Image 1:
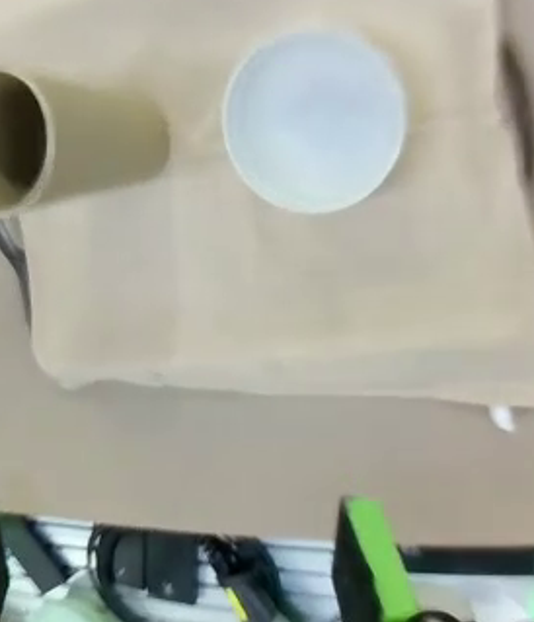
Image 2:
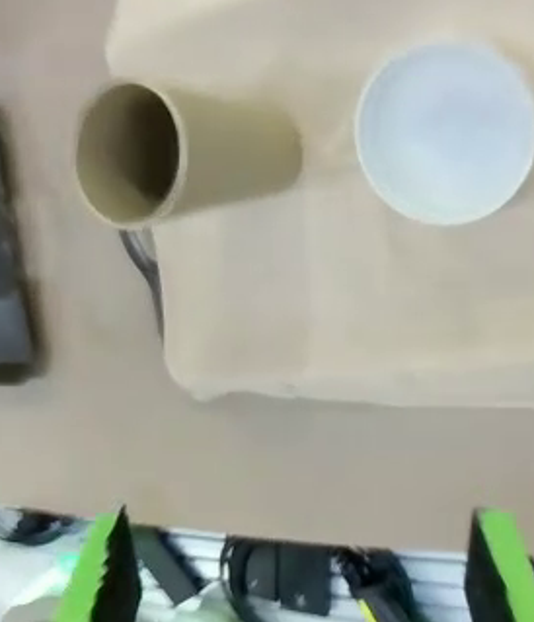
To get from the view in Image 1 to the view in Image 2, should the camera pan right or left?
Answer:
Left.
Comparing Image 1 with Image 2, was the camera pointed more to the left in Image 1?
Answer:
No.
